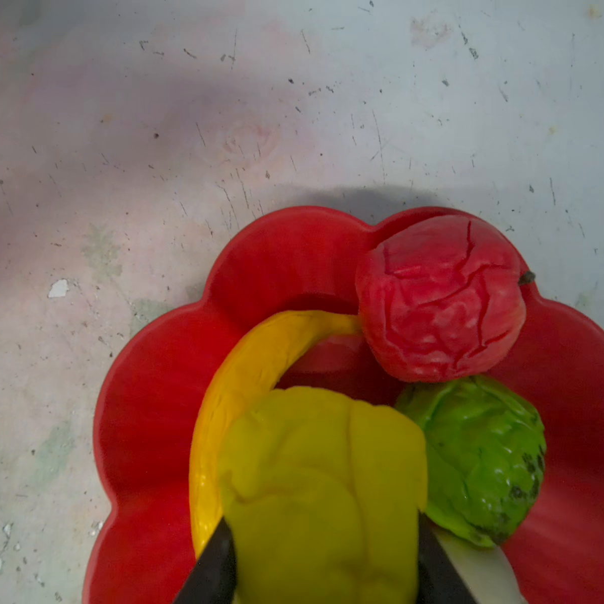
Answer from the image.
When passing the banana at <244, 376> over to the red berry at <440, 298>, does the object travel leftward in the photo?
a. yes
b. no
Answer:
b. no
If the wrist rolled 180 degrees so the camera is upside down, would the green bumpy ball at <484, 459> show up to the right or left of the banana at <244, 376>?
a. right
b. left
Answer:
b. left
